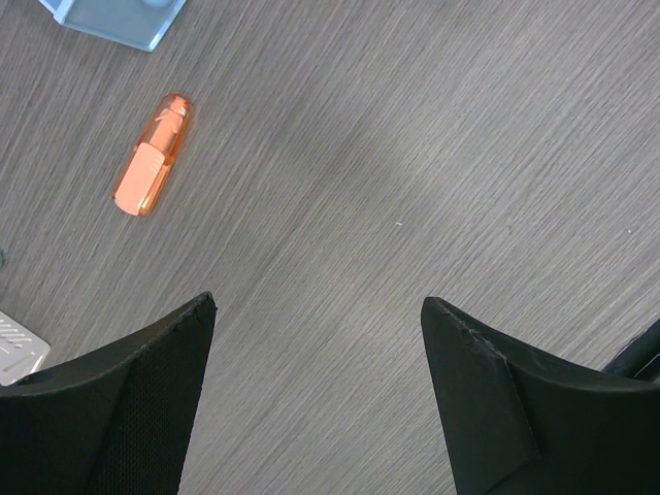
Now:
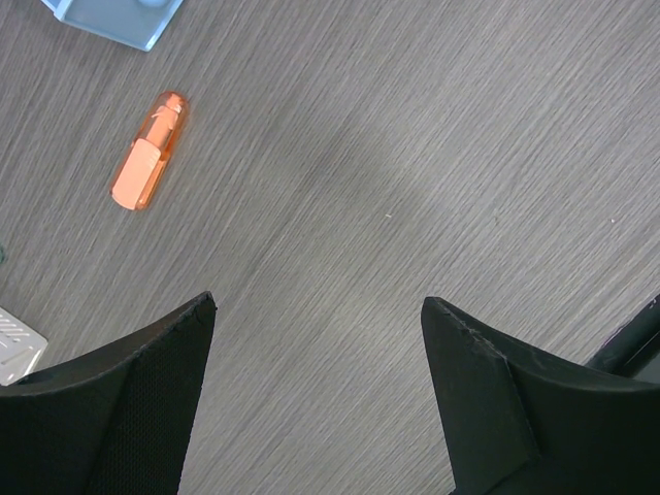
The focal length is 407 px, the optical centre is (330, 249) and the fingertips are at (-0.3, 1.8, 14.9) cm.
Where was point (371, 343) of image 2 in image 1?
[379, 352]
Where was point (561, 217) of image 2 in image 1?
[576, 226]
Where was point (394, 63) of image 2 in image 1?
[407, 66]
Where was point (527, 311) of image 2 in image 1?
[539, 322]
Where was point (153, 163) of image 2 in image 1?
[157, 167]
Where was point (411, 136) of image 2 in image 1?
[424, 142]
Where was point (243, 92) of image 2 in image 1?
[250, 94]
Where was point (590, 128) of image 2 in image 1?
[609, 136]
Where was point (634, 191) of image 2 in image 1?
[653, 201]
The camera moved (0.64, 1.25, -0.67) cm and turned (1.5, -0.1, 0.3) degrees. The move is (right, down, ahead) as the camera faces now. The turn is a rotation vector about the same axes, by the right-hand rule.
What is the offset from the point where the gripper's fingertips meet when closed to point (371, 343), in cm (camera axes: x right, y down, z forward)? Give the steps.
Same point in image 1: (379, 352)
Lens distortion: small
Corrected for the turn = (379, 352) rotated by (-1.5, 0.1, -0.3) degrees = (381, 363)
Disparity in y = 363 - 343 = 20 px
Pixels from centre = 363 - 249 = 114 px
Depth = (focal length * move down - pixels from centre * move ahead) / disparity = (407 * 1.25 - 114 * (-0.67)) / 20 = (508.75 - (-76.38)) / 20 = 585.13 / 20 = 29.3 cm
Right of the camera = (x - centre x) * depth / focal length = (371 - 330) * 29.3 / 407 = 3.0 cm
Down from the camera = (y - centre y) * depth / focal length = (343 - 249) * 29.3 / 407 = 6.8 cm
Offset = (right, down, depth) - fingertips = (3.0, 6.8, 29.3) - (-0.3, 1.8, 14.9) = (3.3, 5.0, 14.4) cm
Between the fingers? no
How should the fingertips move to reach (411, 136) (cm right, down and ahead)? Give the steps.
Same point in image 1: (424, 142)
Lens distortion: small
Corrected for the turn = (424, 142) rotated by (-1.5, 0.1, -0.3) degrees = (424, 153)
Disparity in y = 153 - 136 = 17 px
Pixels from centre = 153 - 249 = -96 px
Depth = (focal length * move down - pixels from centre * move ahead) / disparity = (407 * 1.25 - (-96) * (-0.67)) / 17 = (508.75 - 64.32) / 17 = 444.43 / 17 = 26.1 cm
Right of the camera = (x - centre x) * depth / focal length = (411 - 330) * 26.1 / 407 = 5.2 cm
Down from the camera = (y - centre y) * depth / focal length = (136 - 249) * 26.1 / 407 = -7.2 cm
Offset = (right, down, depth) - fingertips = (5.2, -7.2, 26.1) - (-0.3, 1.8, 14.9) = (5.5, -9.0, 11.2) cm
Between the fingers? no
